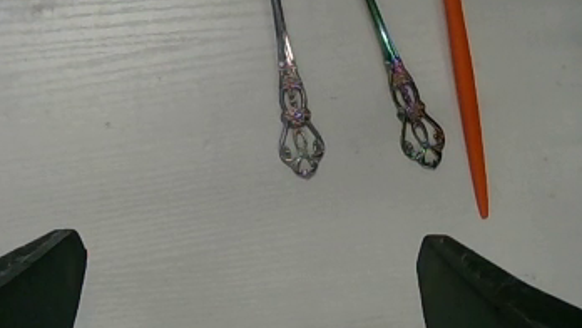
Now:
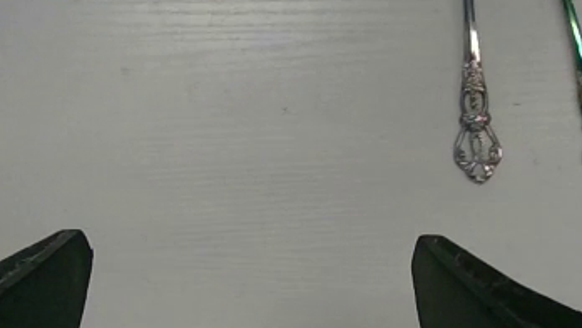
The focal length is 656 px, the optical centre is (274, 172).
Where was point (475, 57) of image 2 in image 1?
[289, 56]
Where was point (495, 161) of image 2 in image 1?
[319, 154]
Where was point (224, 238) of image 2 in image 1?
hidden
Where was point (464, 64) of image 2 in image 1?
[279, 63]
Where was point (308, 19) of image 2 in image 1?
[122, 31]
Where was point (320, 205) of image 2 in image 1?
[153, 216]
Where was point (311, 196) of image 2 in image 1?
[144, 208]
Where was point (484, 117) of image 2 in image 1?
[304, 114]
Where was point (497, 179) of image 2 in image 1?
[323, 172]
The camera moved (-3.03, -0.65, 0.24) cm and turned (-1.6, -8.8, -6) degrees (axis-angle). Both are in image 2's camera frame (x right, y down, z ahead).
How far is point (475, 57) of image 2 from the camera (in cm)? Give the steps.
Same point in image 1: (289, 56)
Lens distortion: small
Corrected for the turn = (289, 56) rotated by (1.6, 8.8, 6) degrees = (405, 42)
Disparity in x = 405 − 475 = -70 px
Pixels from centre = 405 − 274 = 131 px
Depth = (focal length × move right − pixels from centre × move ahead) / disparity = (656 × (-3.03) − 131 × 0.24) / (-70) = (-1987.68 − 31.44) / (-70) = -2019.12 / (-70) = 28.8 cm
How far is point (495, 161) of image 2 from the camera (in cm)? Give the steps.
Same point in image 1: (319, 154)
Lens distortion: small
Corrected for the turn = (319, 154) rotated by (1.6, 8.8, 6) degrees = (425, 145)
Disparity in x = 425 − 495 = -70 px
Pixels from centre = 425 − 274 = 151 px
Depth = (focal length × move right − pixels from centre × move ahead) / disparity = (656 × (-3.03) − 151 × 0.24) / (-70) = (-1987.68 − 36.24) / (-70) = -2023.92 / (-70) = 28.9 cm
